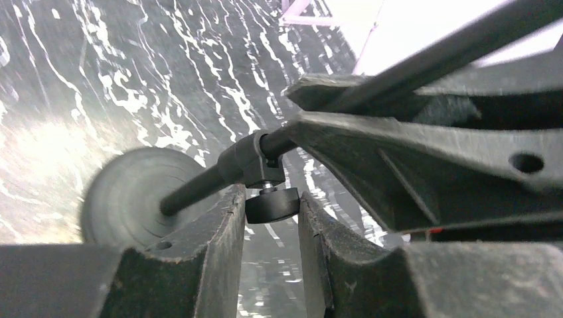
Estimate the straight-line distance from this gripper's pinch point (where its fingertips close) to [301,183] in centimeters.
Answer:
22.2

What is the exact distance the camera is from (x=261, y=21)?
0.467 metres

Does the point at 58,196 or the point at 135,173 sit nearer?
the point at 58,196

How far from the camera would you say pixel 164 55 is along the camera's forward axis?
0.314 m

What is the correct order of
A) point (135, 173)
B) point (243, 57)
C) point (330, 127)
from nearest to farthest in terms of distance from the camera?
point (330, 127) < point (135, 173) < point (243, 57)

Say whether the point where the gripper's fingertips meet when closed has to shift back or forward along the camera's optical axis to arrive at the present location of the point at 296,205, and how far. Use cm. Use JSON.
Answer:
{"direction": "back", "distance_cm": 2.2}

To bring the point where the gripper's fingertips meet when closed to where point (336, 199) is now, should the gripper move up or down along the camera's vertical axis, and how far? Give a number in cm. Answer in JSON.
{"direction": "down", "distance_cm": 3.5}

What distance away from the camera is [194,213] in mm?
242

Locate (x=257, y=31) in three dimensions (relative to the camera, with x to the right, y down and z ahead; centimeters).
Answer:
(-3.0, -20.3, 44.6)

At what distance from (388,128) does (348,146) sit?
1.6 centimetres

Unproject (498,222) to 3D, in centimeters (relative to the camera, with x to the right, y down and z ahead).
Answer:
(8.6, 2.3, 11.0)

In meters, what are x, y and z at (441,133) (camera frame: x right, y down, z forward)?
(0.058, -0.010, 0.099)

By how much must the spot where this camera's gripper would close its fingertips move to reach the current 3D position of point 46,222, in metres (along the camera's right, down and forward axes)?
(-0.155, 0.024, 0.044)

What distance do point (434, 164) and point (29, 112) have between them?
10.61 inches

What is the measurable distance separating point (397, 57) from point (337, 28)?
0.497ft

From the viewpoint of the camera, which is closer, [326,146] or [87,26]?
[326,146]

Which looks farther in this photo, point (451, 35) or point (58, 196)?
point (58, 196)

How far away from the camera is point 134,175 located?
0.231 m

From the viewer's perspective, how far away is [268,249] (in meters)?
0.293

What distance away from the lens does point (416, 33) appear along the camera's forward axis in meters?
0.610

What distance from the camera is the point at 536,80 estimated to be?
0.337ft

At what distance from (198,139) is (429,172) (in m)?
0.233

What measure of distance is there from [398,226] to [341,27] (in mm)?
644

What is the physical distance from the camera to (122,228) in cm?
20.9

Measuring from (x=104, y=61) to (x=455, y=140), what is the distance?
0.293 m

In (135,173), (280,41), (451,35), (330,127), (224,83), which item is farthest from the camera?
(280,41)

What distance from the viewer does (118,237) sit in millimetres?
205
